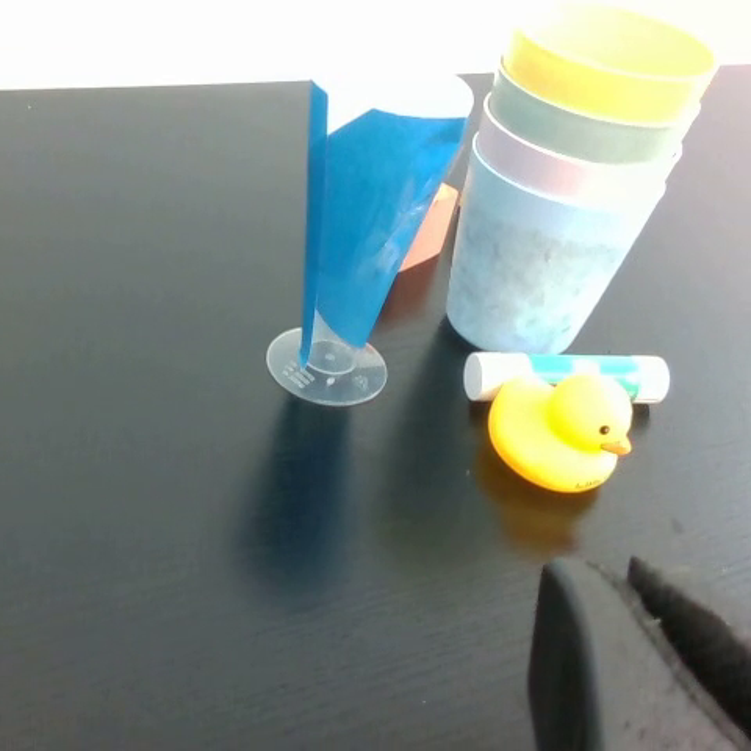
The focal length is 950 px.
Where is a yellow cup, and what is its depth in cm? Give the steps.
Pixel: (560, 61)
Endpoints: (515, 32), (703, 92)
Size in pixels = √((703 − 515)² + (92 − 32)²) = 197 px
Physical size ≈ 7.0 cm
Distance = focal length × physical size / size in pixels = 950 × 7.0 / 197 = 33.8 cm
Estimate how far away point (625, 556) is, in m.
0.35
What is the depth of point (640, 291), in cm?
51.4
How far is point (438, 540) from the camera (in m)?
0.35
